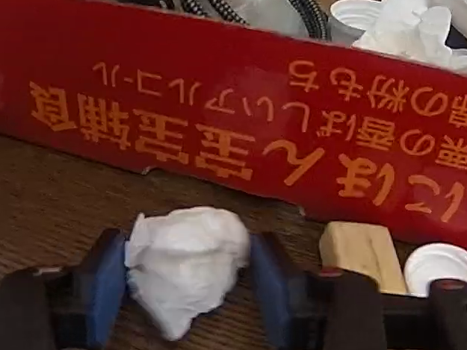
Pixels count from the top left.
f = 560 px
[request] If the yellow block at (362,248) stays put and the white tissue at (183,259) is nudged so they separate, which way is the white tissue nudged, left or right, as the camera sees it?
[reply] Left
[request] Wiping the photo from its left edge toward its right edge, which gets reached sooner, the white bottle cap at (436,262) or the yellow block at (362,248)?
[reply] The yellow block
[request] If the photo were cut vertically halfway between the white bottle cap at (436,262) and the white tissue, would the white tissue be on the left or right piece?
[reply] Left
